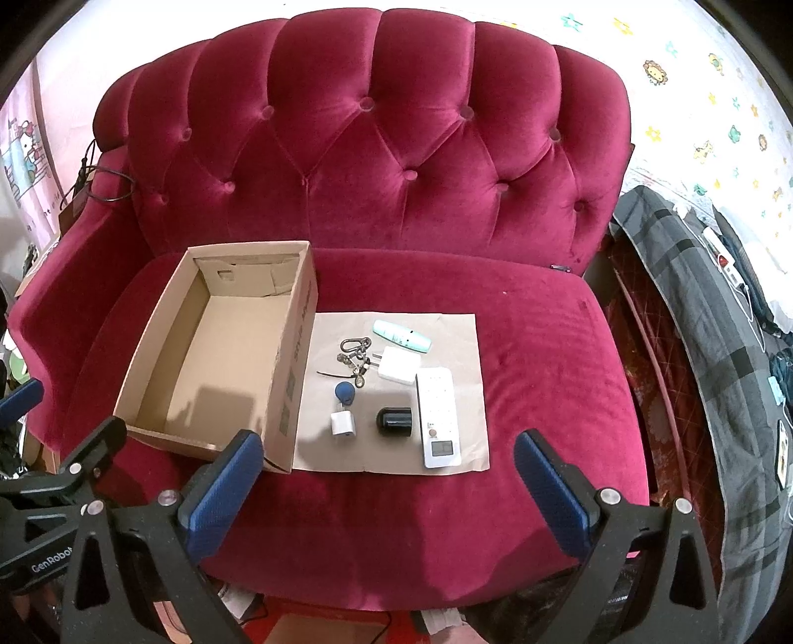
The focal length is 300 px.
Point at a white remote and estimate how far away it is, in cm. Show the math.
Position in the image: (437, 421)
Edges: (419, 419), (457, 415)
Size in pixels = √((457 − 419)² + (419 − 415)²) = 38 px
True size ≈ 5.0 cm
Distance from the camera = focal length × true size / size in pixels = 300 × 5.0 / 38 = 39.5 cm
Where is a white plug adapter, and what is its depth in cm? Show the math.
Position in the image: (397, 365)
Edges: (380, 359), (416, 371)
Size in pixels = √((416 − 380)² + (371 − 359)²) = 38 px
True size ≈ 5.1 cm
Distance from the camera = focal length × true size / size in pixels = 300 × 5.1 / 38 = 40.3 cm
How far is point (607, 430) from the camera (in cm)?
39.3
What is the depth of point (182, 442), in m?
0.242
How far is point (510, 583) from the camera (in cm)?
27.2
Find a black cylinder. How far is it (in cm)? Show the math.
Position in the image: (394, 421)
Edges: (376, 422), (412, 422)
Size in pixels = 412 − 376 = 36 px
True size ≈ 4.4 cm
Distance from the camera = focal length × true size / size in pixels = 300 × 4.4 / 36 = 36.7 cm
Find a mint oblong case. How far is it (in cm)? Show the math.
Position in the image: (402, 336)
Edges: (374, 323), (429, 348)
Size in pixels = √((429 − 374)² + (348 − 323)²) = 60 px
True size ≈ 8.9 cm
Distance from the camera = focal length × true size / size in pixels = 300 × 8.9 / 60 = 44.5 cm
